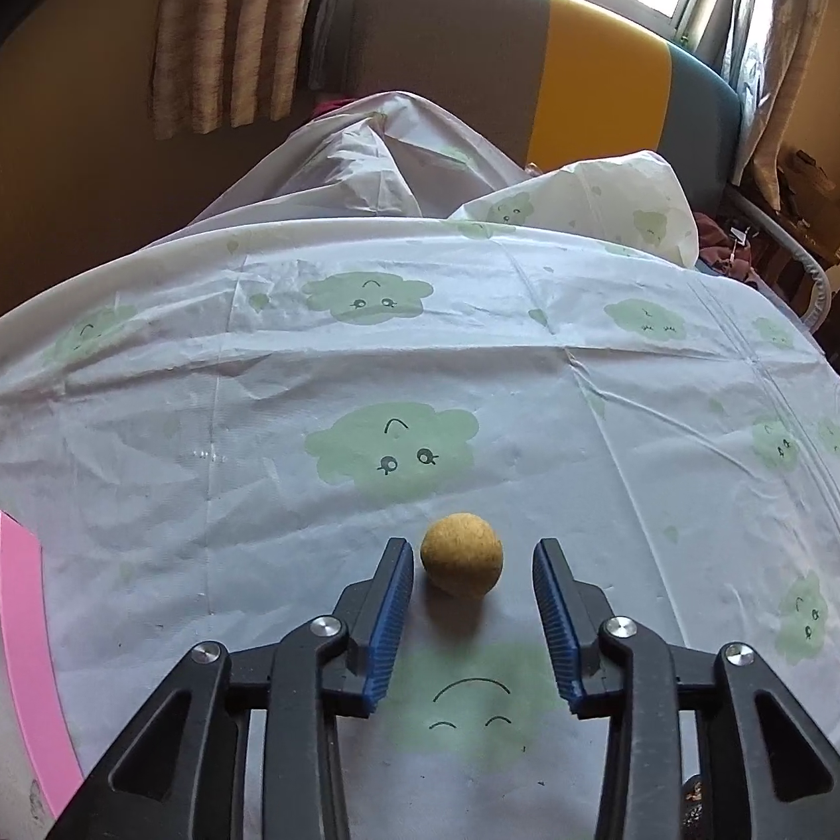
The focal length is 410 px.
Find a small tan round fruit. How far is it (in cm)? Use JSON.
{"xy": [460, 545], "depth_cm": 11.4}
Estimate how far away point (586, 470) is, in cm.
16.9
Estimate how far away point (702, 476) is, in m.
0.183
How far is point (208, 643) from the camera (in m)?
0.065
